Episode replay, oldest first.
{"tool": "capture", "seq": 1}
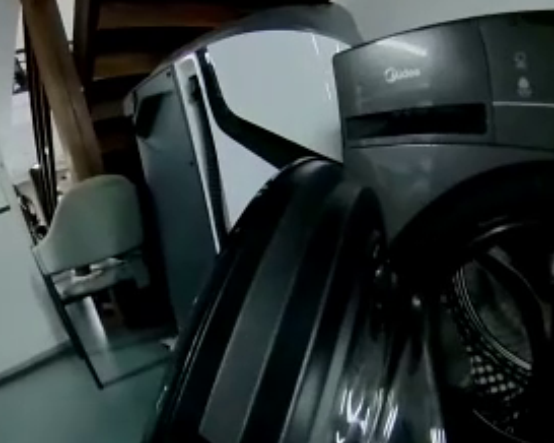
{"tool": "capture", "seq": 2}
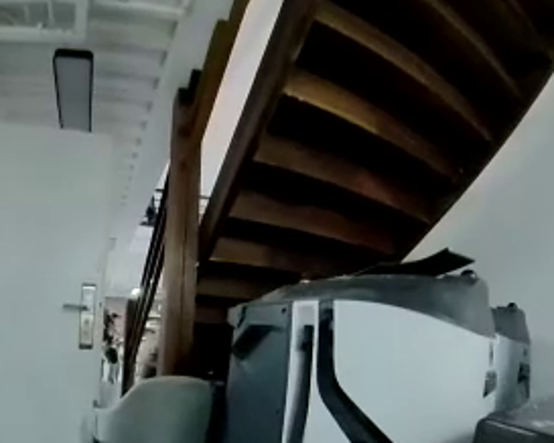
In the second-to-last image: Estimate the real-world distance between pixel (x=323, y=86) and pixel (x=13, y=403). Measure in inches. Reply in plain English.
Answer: 62 inches or so.
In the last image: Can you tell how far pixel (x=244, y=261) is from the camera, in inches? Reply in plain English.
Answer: The camera is 65 inches from pixel (x=244, y=261).
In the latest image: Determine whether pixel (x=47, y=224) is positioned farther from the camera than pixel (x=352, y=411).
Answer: Yes.
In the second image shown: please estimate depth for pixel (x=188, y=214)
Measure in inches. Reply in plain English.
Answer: Somewhere near 63 inches.
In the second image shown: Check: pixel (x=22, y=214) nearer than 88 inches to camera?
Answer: Yes.
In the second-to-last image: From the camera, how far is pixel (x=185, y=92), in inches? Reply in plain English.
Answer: The depth is 31 inches.
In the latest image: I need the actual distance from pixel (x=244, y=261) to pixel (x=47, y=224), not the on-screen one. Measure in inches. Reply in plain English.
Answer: My estimate is 41 inches.
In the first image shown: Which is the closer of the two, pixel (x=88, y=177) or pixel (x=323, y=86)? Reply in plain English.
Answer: Pixel (x=323, y=86) is closer to the camera.
